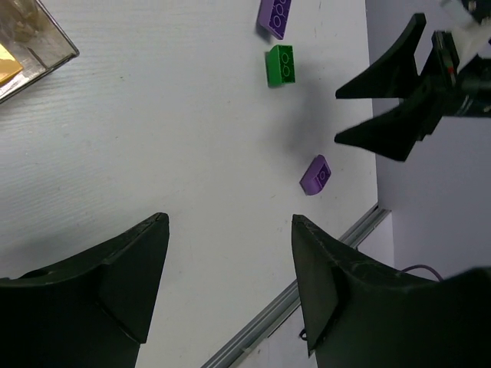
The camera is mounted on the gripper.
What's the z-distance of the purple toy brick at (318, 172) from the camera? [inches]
18.6 inches

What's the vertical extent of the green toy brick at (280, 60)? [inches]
0.9 inches

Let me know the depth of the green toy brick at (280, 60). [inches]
15.1 inches

